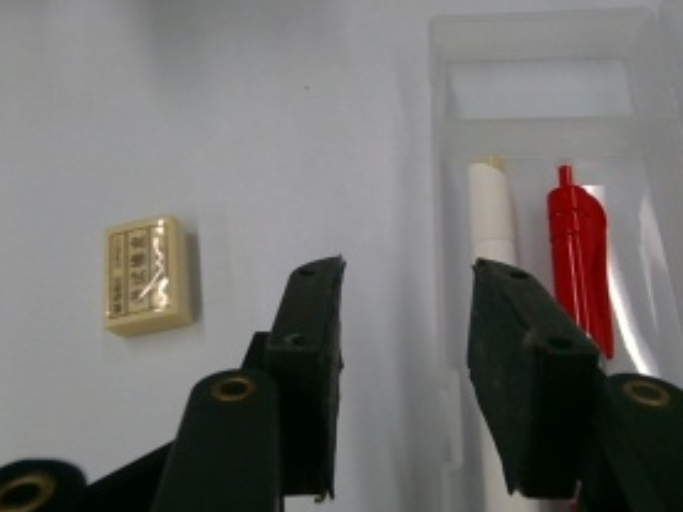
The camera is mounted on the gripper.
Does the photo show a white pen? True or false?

true

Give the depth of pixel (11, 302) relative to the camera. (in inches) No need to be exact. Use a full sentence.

Pixel (11, 302) sits 7 in from the camera.

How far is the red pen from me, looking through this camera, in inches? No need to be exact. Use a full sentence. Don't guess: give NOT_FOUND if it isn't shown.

The red pen appears at a camera distance of 6 in.

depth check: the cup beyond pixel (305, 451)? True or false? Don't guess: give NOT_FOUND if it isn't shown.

NOT_FOUND

